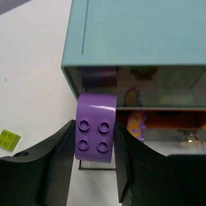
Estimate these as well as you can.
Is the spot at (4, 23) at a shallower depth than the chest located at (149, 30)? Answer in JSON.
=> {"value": false}
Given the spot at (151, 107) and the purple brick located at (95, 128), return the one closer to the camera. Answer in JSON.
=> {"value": "purple brick located at (95, 128)"}
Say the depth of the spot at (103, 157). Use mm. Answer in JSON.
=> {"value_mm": 136}
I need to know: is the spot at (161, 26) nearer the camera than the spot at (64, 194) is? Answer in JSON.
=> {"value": false}
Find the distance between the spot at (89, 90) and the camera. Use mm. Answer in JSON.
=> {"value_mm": 153}
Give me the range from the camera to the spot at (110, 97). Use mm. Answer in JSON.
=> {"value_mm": 138}
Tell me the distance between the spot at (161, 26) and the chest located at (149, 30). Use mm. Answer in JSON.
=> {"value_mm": 11}
